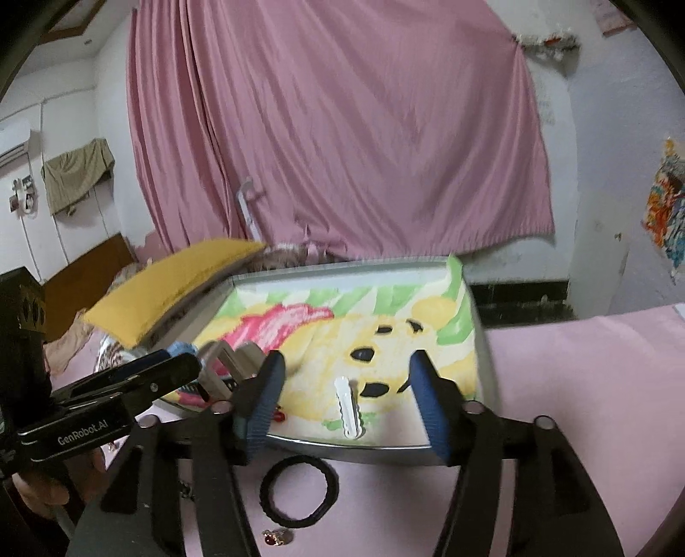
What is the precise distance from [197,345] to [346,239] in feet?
3.674

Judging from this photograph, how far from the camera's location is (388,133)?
3.305ft

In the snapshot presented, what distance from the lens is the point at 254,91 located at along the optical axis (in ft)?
3.290

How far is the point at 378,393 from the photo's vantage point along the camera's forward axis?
0.194 metres

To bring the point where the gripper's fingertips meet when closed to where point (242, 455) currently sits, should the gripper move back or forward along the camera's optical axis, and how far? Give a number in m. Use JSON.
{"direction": "back", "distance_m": 0.067}

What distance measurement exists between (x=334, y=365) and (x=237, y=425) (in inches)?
6.62

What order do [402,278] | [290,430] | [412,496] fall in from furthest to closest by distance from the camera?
1. [402,278]
2. [290,430]
3. [412,496]

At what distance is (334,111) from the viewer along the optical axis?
1.009 m

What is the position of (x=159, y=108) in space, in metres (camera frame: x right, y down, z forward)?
(-1.190, -1.160, 1.068)

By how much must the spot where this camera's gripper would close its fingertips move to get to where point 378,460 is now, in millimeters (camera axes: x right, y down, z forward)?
(20, 69, 7)

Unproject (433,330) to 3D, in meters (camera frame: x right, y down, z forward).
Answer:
(0.087, 0.040, 0.247)

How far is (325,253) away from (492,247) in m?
0.847

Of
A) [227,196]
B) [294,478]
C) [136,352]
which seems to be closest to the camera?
[294,478]

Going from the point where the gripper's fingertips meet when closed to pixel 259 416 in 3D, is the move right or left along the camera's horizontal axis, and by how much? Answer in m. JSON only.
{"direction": "left", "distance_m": 0.030}

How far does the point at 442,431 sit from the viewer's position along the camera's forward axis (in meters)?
0.072

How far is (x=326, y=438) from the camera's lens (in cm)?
16.5

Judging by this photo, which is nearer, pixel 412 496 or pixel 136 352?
pixel 412 496

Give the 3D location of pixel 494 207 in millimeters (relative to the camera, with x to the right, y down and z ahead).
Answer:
(682, -372, 1018)

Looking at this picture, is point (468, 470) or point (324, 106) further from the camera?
point (324, 106)

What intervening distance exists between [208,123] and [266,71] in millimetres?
433

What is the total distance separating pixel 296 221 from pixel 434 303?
1.207 meters

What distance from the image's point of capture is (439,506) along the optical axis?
0.356 ft

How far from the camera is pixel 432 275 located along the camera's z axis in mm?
319

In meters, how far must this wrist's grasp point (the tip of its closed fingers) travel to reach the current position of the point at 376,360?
0.107

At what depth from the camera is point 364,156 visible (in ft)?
3.607

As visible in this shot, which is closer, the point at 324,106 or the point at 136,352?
the point at 136,352

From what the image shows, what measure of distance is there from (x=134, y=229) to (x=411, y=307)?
8.478ft
